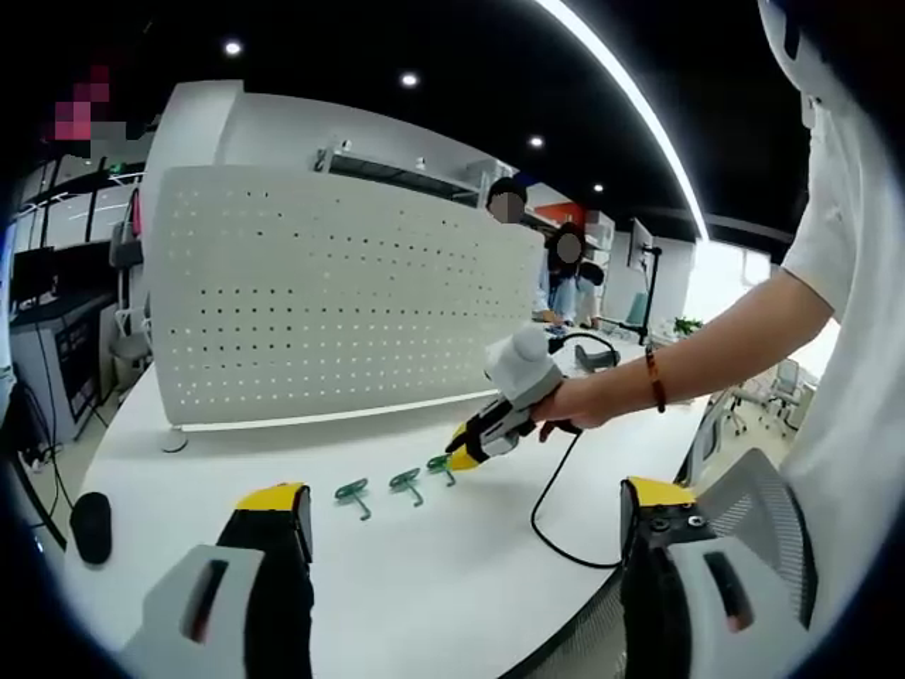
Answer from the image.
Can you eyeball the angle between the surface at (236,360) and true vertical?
Around 0 deg.
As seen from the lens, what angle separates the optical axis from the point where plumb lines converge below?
Around 76 deg.
